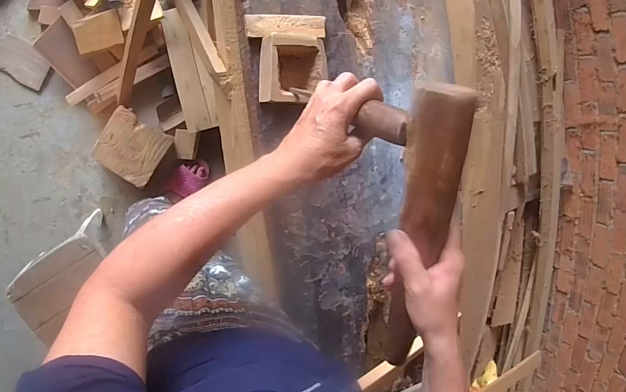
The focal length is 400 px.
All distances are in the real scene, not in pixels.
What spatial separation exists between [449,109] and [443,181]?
0.209ft

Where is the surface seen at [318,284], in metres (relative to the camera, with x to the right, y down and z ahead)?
(0.010, 0.151, 0.662)

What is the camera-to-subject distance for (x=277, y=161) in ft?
1.195

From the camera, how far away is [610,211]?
1.186 metres

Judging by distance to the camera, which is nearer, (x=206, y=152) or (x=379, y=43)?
(x=379, y=43)

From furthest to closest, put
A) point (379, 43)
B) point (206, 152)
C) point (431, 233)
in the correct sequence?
1. point (206, 152)
2. point (379, 43)
3. point (431, 233)

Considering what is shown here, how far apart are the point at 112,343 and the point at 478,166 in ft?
3.397

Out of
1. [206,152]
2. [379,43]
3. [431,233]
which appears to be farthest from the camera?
[206,152]

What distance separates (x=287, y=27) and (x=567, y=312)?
1689 millimetres

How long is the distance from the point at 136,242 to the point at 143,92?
3.095ft

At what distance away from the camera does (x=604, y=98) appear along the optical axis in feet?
3.689

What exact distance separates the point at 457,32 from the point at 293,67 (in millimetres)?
651

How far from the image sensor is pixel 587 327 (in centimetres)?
134.9

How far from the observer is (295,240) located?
63.1 centimetres

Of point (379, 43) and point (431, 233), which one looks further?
point (379, 43)

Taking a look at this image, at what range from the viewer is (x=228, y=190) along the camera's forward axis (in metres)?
0.341

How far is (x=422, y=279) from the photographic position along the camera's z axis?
1.139 feet

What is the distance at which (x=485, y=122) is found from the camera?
1003 mm

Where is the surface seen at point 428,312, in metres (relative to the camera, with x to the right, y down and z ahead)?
(0.107, 0.109, 0.345)

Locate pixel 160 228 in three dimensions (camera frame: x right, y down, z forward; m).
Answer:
(-0.128, 0.027, 0.313)

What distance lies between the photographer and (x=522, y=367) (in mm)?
931

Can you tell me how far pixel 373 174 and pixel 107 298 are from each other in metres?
0.488
